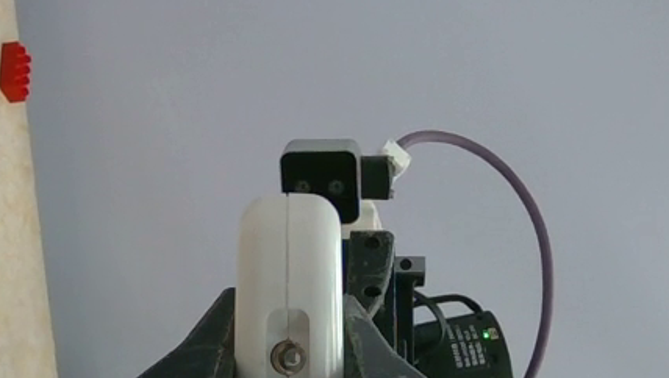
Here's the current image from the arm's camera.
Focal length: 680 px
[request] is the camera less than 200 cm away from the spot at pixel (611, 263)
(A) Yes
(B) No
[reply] A
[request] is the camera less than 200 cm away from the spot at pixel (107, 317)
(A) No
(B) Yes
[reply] B
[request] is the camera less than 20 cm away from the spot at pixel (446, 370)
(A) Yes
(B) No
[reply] B
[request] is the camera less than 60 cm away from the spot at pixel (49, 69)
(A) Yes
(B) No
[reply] B
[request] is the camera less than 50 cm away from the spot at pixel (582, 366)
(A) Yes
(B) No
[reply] B
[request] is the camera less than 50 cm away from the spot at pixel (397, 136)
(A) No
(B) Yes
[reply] A
